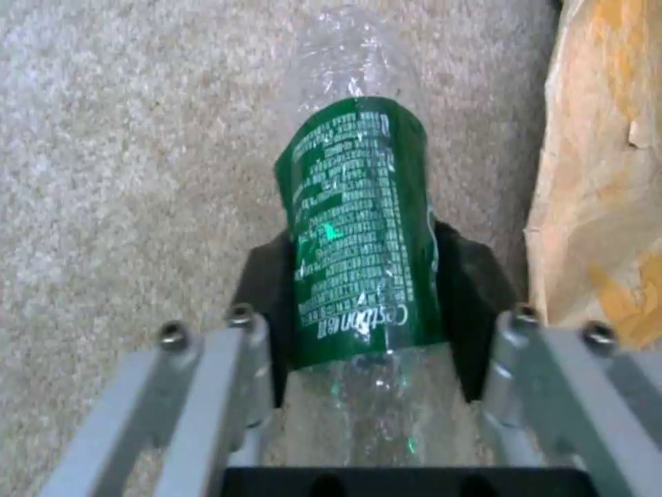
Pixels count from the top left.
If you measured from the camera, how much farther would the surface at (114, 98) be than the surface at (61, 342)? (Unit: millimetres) 24 millimetres
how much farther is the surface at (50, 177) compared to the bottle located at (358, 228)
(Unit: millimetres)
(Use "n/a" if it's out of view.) 61 millimetres
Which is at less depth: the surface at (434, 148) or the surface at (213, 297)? The surface at (213, 297)
